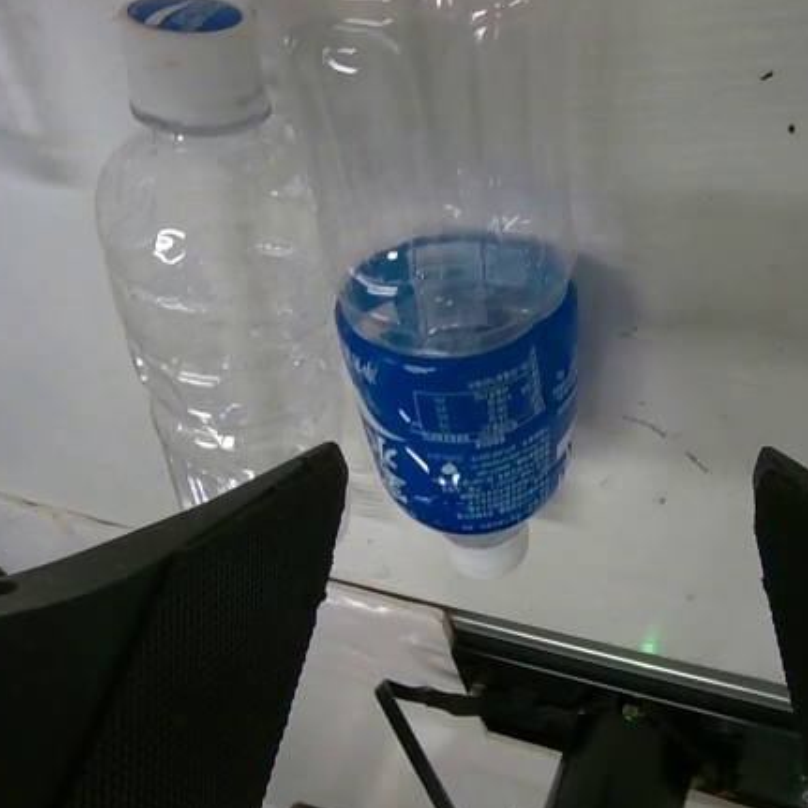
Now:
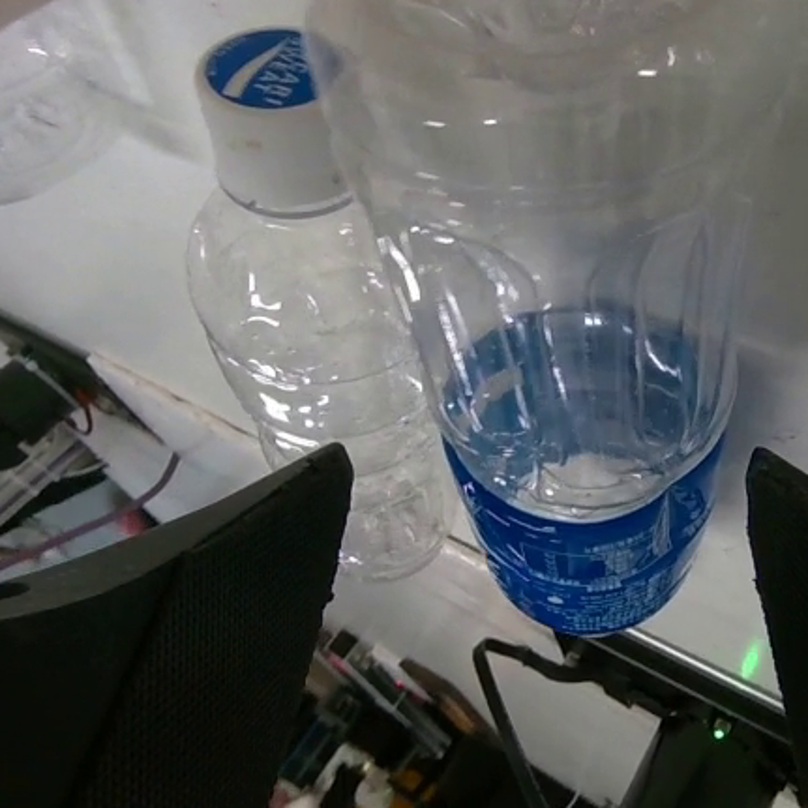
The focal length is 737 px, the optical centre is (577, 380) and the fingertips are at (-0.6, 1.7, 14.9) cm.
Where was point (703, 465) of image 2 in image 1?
[562, 322]
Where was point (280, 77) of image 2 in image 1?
[191, 17]
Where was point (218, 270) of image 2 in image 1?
[129, 197]
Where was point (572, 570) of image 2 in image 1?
[460, 417]
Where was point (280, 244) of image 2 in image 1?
[190, 166]
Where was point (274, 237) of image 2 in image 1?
[184, 160]
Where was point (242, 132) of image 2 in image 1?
[162, 53]
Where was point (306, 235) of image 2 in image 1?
[218, 153]
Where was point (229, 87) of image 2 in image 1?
[150, 20]
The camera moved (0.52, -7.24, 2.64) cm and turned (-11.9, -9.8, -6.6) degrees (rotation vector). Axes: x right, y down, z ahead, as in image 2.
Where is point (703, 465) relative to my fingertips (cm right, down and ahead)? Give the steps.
In image 1: (562, 322)
Lens distortion: small
With the camera's turn undone = (562, 322) rotated by (11.9, 9.8, 6.6) degrees = (707, 167)
Shift in y = 167 − 465 = -298 px
Pixels from centre = 167 − 380 = -213 px
Depth = (focal length × move down − pixels from centre × move ahead) / shift = (737 × (-7.24) − (-213) × 2.64) / (-298) = (-5335.88 − (-562.32)) / (-298) = -4773.56 / (-298) = 16.0 cm
Right of the camera = (x − centre x) × depth / focal length = (703 − 577) × 16.0 / 737 = 2.7 cm
Down from the camera = (y − centre y) × depth / focal length = (465 − 380) × 16.0 / 737 = 1.8 cm
From the fingertips = (right, down, depth) − fingertips = (2.7, 1.8, 16.0) − (-0.6, 1.7, 14.9) = (3.3, 0.1, 1.1) cm
Between the fingers? maybe
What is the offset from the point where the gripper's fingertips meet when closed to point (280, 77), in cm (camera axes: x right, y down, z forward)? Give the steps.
In image 1: (191, 17)
Lens distortion: small
With the camera's turn undone = (191, 17) rotated by (11.9, 9.8, 6.6) degrees = (354, -202)
Shift in y = -202 − 77 = -279 px
Pixels from centre = -202 − 380 = -582 px
Depth = (focal length × move down − pixels from centre × move ahead) / shift = (737 × (-7.24) − (-582) × 2.64) / (-279) = (-5335.88 − (-1536.48)) / (-279) = -3799.4 / (-279) = 13.6 cm
Right of the camera ≈ -5.6 cm
Down from the camera ≈ -5.7 cm
From the fingertips = (right, down, depth) − fingertips = (-5.6, -5.7, 13.6) − (-0.6, 1.7, 14.9) = (-5.0, -7.4, -1.3) cm
Between the fingers? no
